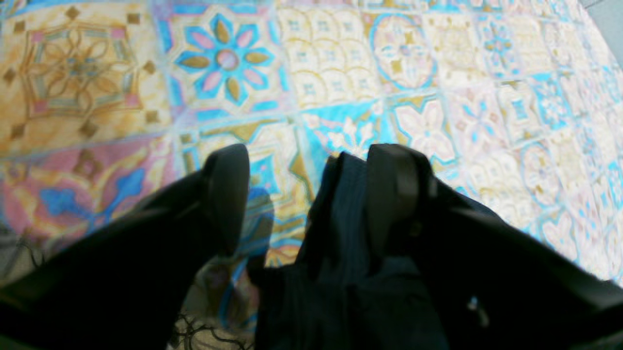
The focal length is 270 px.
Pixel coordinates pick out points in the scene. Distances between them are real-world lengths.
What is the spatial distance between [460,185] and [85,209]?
0.990ft

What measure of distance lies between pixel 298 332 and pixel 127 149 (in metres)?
0.146

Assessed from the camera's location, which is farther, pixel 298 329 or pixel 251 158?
pixel 251 158

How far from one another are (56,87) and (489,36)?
44.5cm

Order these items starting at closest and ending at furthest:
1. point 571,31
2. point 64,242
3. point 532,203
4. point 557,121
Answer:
point 64,242 < point 532,203 < point 557,121 < point 571,31

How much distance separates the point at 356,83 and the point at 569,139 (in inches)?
14.65

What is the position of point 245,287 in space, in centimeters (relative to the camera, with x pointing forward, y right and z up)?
(16.5, -4.5, -6.8)

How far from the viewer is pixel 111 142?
0.491ft

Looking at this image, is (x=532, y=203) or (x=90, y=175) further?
(x=532, y=203)

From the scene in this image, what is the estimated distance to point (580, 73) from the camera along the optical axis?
1.472 ft

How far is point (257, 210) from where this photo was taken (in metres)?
0.179

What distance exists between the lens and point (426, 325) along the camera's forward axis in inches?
6.89

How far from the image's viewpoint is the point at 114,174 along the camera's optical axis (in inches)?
5.83

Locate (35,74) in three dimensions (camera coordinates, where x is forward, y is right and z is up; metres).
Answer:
(0.141, -0.154, 0.057)

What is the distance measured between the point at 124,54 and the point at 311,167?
138 millimetres

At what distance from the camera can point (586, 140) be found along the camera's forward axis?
1.348 ft

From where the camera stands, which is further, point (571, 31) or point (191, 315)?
point (571, 31)

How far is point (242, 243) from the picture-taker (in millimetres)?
171

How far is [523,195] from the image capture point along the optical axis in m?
0.314

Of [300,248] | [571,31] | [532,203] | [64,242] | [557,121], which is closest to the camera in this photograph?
[64,242]

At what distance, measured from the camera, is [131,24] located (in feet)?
0.535

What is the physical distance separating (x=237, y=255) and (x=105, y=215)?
0.247ft

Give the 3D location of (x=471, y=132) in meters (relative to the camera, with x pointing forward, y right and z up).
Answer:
(0.295, 0.173, 0.052)
